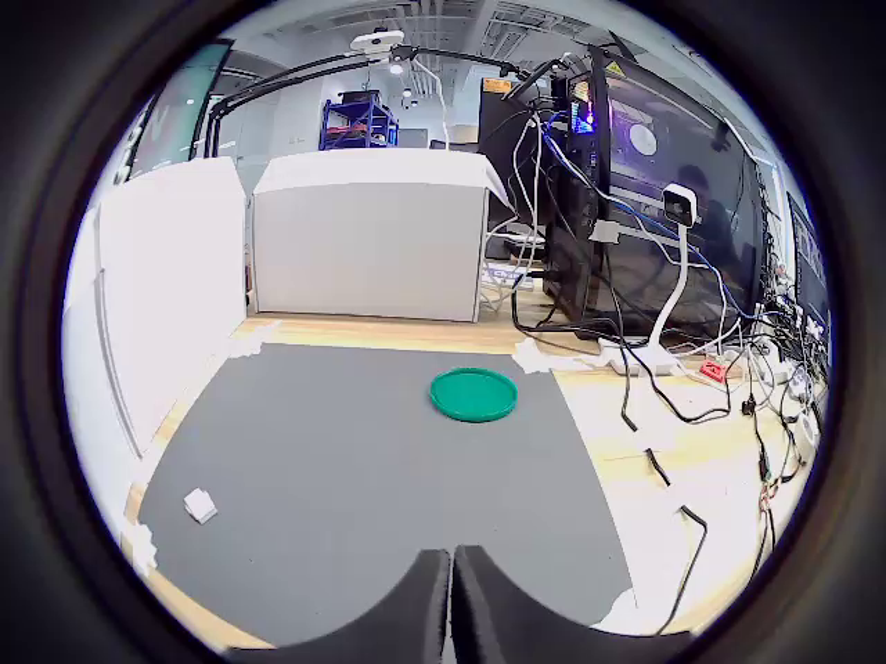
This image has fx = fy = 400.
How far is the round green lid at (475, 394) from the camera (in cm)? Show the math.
Actual size ≈ 8.5 cm
Opposite edges: (431, 394), (517, 394)
Size in the image = 517 - 431 = 86 px
Depth = focal length · actual size / size in the image = 400 · 8.5 / 86 = 39.5 cm
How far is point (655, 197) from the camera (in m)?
0.43
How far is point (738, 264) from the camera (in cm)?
46.1
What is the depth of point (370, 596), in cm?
17.6
